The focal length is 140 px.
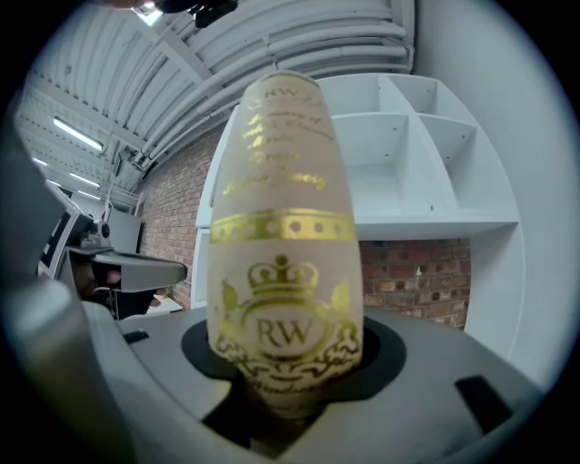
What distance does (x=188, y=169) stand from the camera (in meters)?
1.18

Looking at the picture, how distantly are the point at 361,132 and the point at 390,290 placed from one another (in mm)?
583

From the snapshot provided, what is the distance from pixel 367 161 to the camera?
1.560 feet

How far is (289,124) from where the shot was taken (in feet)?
0.21

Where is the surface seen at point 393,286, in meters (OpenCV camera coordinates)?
(0.406, 0.216, 0.445)

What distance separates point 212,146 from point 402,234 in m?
1.57

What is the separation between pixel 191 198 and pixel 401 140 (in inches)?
55.02

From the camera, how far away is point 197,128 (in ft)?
3.98

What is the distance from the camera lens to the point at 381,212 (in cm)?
45.2

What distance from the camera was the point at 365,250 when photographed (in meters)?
0.51

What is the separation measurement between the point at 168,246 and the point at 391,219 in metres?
1.55

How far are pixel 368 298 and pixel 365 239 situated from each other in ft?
0.79

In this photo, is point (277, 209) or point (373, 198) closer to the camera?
point (277, 209)

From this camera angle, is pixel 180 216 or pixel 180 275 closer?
pixel 180 275

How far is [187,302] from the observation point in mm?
801

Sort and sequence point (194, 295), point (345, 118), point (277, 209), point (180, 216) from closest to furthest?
point (277, 209), point (345, 118), point (194, 295), point (180, 216)

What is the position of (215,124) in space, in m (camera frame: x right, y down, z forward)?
(-0.856, -1.236, 1.228)

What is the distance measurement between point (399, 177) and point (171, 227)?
5.492 ft

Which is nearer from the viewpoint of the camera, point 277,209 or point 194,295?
point 277,209

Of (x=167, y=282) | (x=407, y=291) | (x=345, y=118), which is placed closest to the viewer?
(x=167, y=282)

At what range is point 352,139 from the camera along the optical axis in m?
0.39

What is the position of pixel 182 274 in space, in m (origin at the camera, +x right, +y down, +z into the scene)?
(-0.132, 0.053, 0.140)

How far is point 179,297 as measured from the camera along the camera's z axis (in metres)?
0.85
